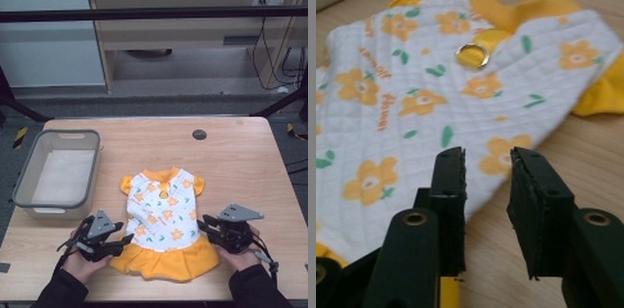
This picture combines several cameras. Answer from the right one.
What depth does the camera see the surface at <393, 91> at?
About 8 inches.
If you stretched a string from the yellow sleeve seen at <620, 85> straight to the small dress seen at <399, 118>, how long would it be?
Roughly 6 inches in a straight line.
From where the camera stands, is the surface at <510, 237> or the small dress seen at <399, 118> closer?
The surface at <510, 237> is closer.
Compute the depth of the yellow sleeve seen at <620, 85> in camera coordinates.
Its depth is about 8 inches.
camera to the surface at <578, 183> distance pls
It's about 6 inches away.
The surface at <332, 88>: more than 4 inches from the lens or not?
Yes.
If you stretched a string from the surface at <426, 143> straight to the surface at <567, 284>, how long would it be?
About 4 inches.
